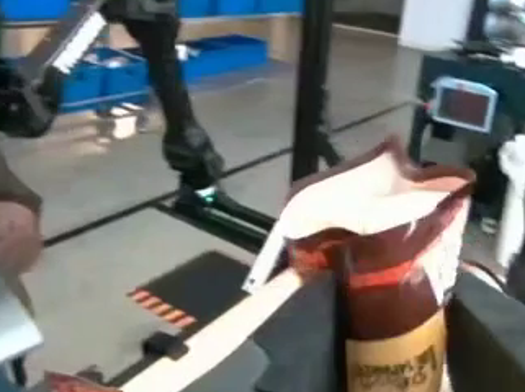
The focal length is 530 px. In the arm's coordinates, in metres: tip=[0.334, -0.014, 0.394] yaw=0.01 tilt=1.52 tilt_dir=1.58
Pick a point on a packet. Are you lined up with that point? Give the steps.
Packet: pixel (380, 291)
Where the gripper would land if lowered straight down: (385, 294)
Offset right in the image ~ -0.003 m
Offset up in the image ~ -0.014 m
Image right, in the arm's axes = (cos(yaw), sin(yaw)) = (cos(0.01), sin(0.01)) = (1.000, 0.010)
Image up, in the arm's axes = (-sin(yaw), cos(yaw)) = (-0.010, 1.000)
Move = offset right * image right + offset up * image up = -0.003 * (1.000, 0.010) + (-0.014) * (-0.010, 1.000) = (-0.003, -0.014) m
Goal = tip + move = (0.334, -0.014) + (-0.003, -0.014) = (0.331, -0.028) m
Distance to move = sqrt((-0.003)**2 + (-0.014)**2) = 0.014 m
Lined up (within 0.02 m)? 0.014 < 0.02, so yes
